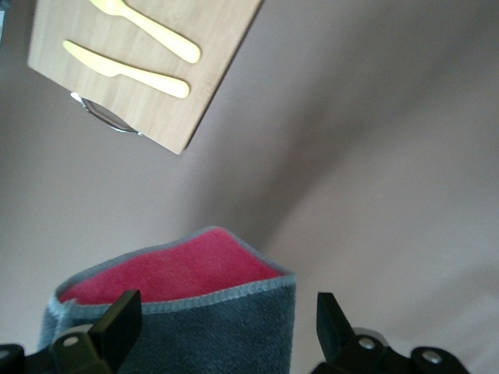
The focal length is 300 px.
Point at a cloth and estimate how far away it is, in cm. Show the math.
Position in the image: (219, 301)
Opposite edges: (50, 300), (294, 300)
Size in pixels = 294 - 50 = 244 px
Physical size: about 13.7 cm
Distance from the camera = focal length * physical size / size in pixels = 300 * 13.7 / 244 = 16.8 cm
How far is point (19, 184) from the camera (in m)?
0.51
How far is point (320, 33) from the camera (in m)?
0.36
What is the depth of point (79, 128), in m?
0.45
